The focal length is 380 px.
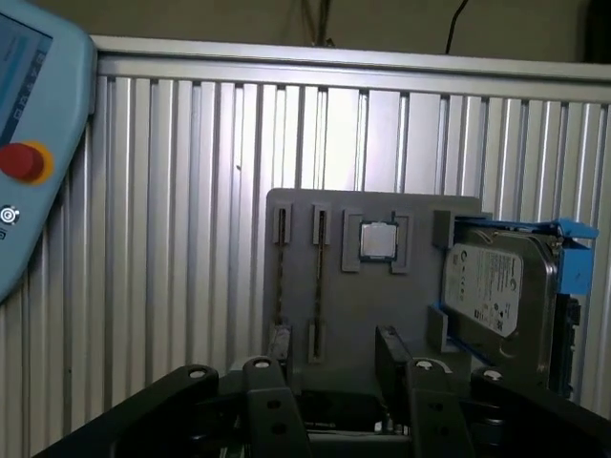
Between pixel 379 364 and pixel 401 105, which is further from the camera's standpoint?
pixel 401 105

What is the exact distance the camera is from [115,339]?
0.366 meters

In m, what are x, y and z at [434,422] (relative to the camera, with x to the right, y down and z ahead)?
(0.028, 0.041, 0.081)

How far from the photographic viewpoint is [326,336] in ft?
1.196

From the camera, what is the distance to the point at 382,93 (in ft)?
1.175

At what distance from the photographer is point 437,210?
351 mm

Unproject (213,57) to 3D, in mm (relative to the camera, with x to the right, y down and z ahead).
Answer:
(-87, -164, 350)

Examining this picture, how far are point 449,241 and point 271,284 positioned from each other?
0.166 meters

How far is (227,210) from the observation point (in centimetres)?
36.2

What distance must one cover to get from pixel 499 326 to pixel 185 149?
305mm

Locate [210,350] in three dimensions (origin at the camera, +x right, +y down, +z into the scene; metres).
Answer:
(-0.094, 0.116, 0.371)

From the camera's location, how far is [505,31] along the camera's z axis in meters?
1.019

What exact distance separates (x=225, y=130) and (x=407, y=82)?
0.585ft

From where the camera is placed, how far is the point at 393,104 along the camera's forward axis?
35.9 centimetres

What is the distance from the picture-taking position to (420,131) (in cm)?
36.1

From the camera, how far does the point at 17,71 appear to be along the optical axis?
316mm

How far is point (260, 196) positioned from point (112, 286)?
169 mm

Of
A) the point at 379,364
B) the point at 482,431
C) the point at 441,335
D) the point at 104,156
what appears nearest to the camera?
the point at 482,431

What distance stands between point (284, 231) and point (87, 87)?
0.693 feet

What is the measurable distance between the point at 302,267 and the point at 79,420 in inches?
10.62

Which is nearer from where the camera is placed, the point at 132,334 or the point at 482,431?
the point at 482,431

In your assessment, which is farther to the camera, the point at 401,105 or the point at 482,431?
the point at 401,105

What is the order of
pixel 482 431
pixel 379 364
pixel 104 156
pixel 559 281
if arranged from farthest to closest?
pixel 104 156 → pixel 559 281 → pixel 379 364 → pixel 482 431
